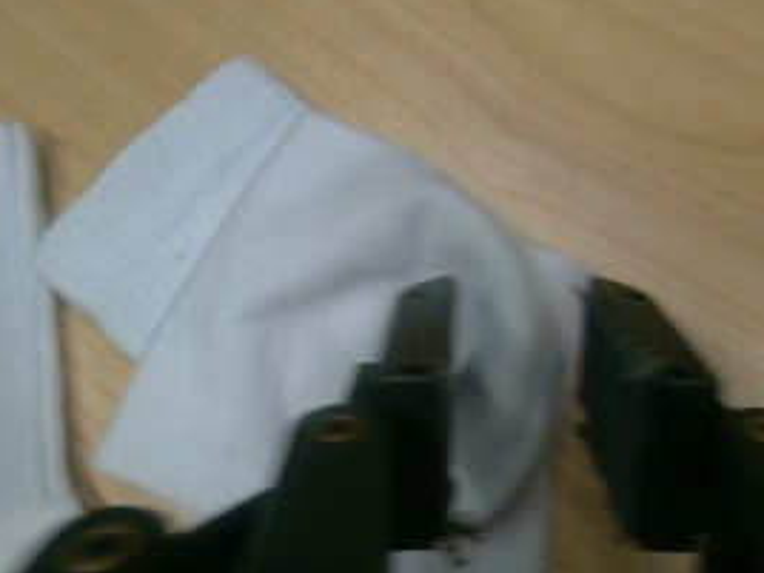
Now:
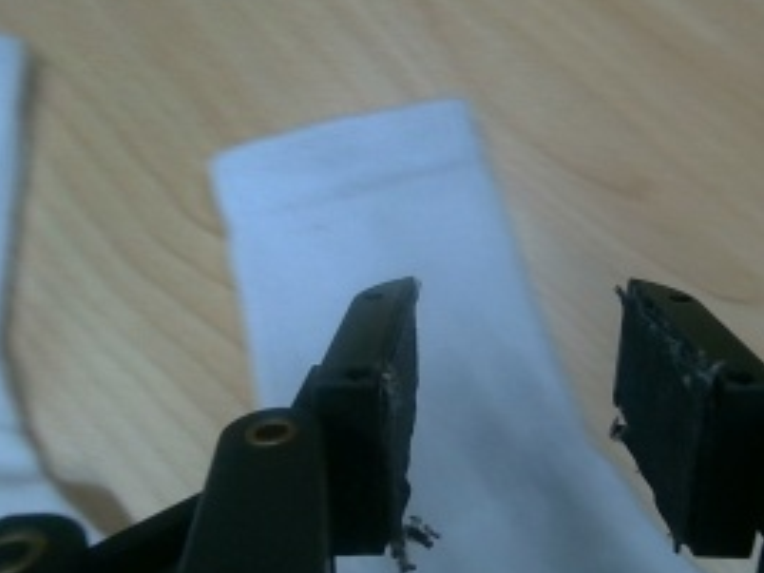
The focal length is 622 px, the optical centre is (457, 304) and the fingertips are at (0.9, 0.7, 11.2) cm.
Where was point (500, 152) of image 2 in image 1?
[587, 133]
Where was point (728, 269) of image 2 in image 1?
out of view
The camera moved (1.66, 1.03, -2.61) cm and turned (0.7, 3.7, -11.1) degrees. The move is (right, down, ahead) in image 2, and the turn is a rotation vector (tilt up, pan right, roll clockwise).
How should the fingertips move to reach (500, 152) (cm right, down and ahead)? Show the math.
Match in image 1: (587, 133)
Lens distortion: small
Without the rotation = (587, 133) rotated by (-0.7, -3.7, 11.1) degrees = (575, 167)
Shift in x = 575 - 500 = 75 px
Pixels from centre = 575 - 457 = 118 px
Depth = (focal length · move right - pixels from centre · move ahead) / shift = (622 · 1.66 - 118 · (-2.61)) / 75 = (1032.52 - (-307.98)) / 75 = 1340.5 / 75 = 17.9 cm
Right of the camera = (x - centre x) · depth / focal length = (500 - 457) · 17.9 / 622 = 1.2 cm
Down from the camera = (y - centre y) · depth / focal length = (152 - 304) · 17.9 / 622 = -4.4 cm
From the fingertips = (right, down, depth) - fingertips = (1.2, -4.4, 17.9) - (0.9, 0.7, 11.2) = (0.3, -5.1, 6.7) cm
Between the fingers? no
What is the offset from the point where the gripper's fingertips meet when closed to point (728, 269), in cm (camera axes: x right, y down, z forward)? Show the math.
Match in image 1: out of view, so can't triangulate
Depth by eye ≈ 16.7 cm
Right of the camera = (x - centre x) · depth / focal length = (728 - 457) · 16.7 / 622 = 7.3 cm
Down from the camera = (y - centre y) · depth / focal length = (269 - 304) · 16.7 / 622 = -0.9 cm
From the fingertips = (right, down, depth) - fingertips = (7.3, -0.9, 16.7) - (0.9, 0.7, 11.2) = (6.4, -1.6, 5.5) cm
Between the fingers? no
